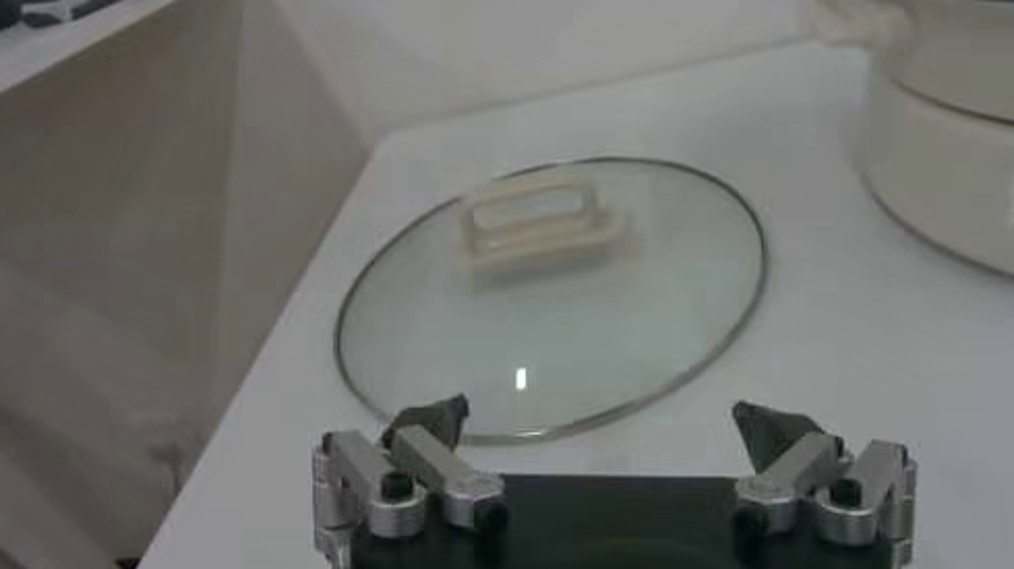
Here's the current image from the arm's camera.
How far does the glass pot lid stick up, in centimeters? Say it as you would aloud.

Six centimetres

